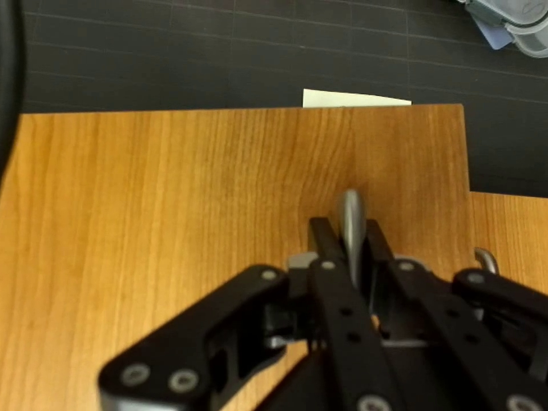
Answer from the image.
1. I'd like the distance from the camera to point [536, 236]. No need to be exact. Tell me briefly.
The camera's distance to point [536, 236] comes out to 323 mm.
2. Taking depth into account, what's the distance between point [54, 44] and point [495, 359]? No need to be exact. Use a full sentence.
The direct distance between point [54, 44] and point [495, 359] works out to 714 mm.
3. Range to point [54, 44]? No need to be exact. Use a full sentence.
From the viewpoint of this photo, point [54, 44] is 626 mm away.
4. Report the depth value at point [197, 18]. No need to be exact. Tell me briefly.
The range from the camera to point [197, 18] is 668 mm.
